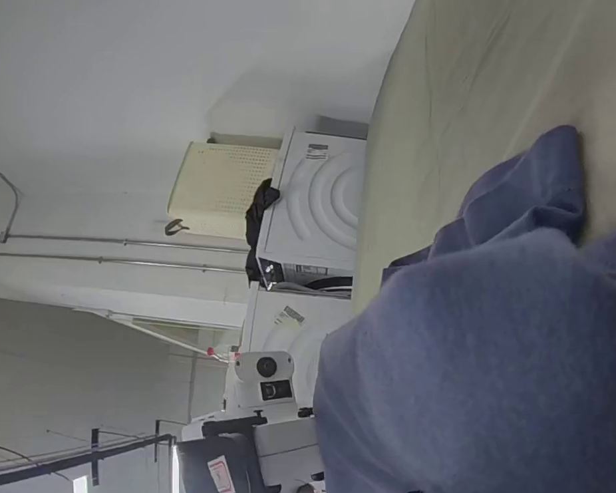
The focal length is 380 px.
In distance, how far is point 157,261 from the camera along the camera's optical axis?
88.22 inches

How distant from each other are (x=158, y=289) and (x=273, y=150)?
3.529 ft

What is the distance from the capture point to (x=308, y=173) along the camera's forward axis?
1.413 meters

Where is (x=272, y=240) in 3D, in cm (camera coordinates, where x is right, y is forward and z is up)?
(-12.2, 130.8, 2.2)

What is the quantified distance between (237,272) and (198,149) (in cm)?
74.9

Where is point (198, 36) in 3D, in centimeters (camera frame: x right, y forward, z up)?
(-44.2, 125.6, 75.6)

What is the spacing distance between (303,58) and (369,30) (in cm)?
26.7

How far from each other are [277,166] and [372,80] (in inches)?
18.25

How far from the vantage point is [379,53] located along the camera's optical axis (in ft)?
3.947

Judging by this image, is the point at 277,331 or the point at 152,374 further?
the point at 152,374

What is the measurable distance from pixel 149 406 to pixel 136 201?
379.3 cm

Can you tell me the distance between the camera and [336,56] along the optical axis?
126.4 cm

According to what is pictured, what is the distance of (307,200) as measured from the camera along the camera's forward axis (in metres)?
1.366

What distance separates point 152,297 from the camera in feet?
7.324

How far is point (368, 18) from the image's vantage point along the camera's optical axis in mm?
1080

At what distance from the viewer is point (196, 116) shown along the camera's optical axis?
5.554ft

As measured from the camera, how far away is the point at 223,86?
58.76 inches

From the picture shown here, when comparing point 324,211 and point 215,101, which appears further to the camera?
point 215,101

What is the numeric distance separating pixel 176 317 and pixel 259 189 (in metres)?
1.628

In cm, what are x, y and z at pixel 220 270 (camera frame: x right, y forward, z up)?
(-50.8, 219.7, -12.1)

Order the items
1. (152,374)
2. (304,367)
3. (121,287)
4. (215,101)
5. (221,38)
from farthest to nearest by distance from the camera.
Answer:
1. (152,374)
2. (121,287)
3. (215,101)
4. (221,38)
5. (304,367)

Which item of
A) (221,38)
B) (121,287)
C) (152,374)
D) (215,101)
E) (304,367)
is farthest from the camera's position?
(152,374)

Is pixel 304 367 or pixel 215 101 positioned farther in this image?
pixel 215 101
